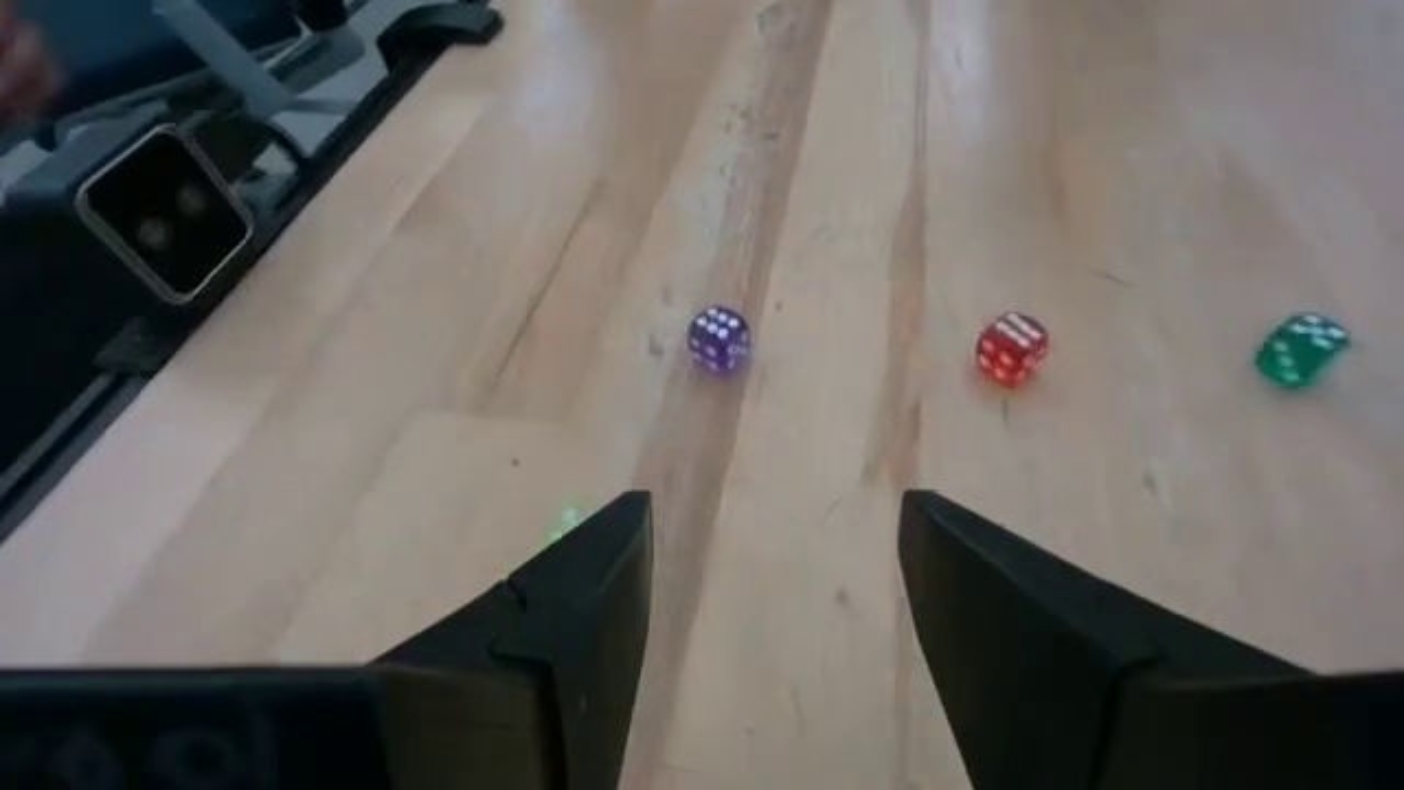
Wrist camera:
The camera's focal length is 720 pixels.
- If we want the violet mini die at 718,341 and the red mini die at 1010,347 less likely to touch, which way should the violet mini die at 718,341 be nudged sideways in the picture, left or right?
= left
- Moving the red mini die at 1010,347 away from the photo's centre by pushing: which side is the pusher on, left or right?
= left
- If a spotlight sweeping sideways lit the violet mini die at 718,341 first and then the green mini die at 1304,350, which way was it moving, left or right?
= right
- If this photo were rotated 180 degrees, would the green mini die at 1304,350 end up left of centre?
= yes
